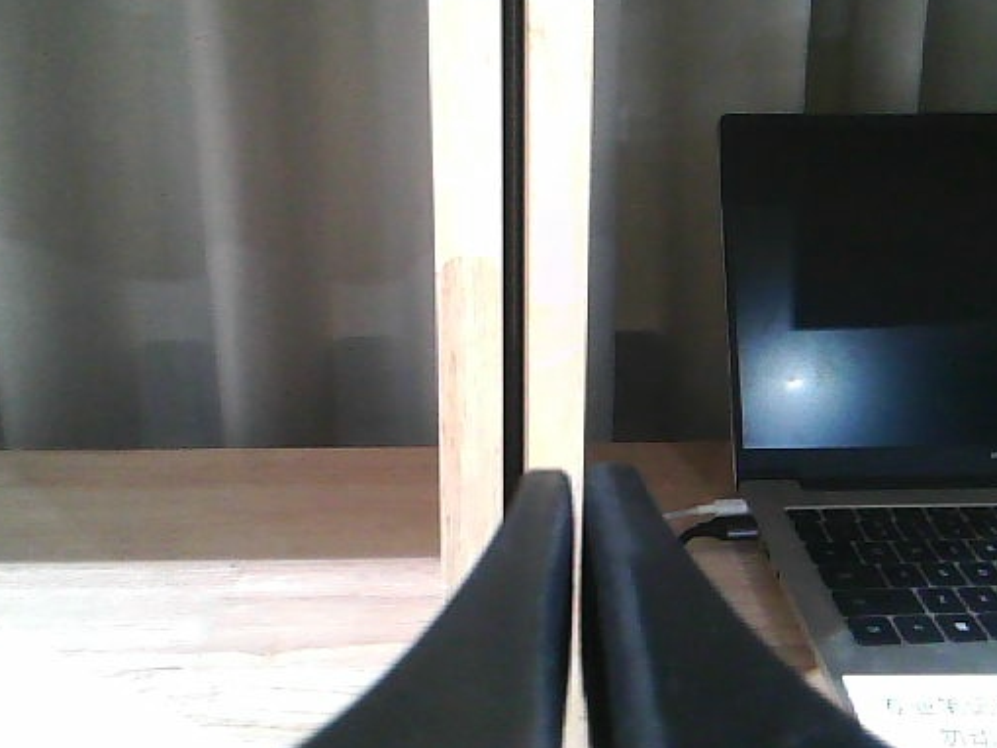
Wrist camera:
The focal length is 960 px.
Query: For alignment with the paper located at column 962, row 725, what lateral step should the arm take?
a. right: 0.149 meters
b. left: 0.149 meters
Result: a. right: 0.149 meters
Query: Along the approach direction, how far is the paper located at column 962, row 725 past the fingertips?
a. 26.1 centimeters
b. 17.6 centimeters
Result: b. 17.6 centimeters
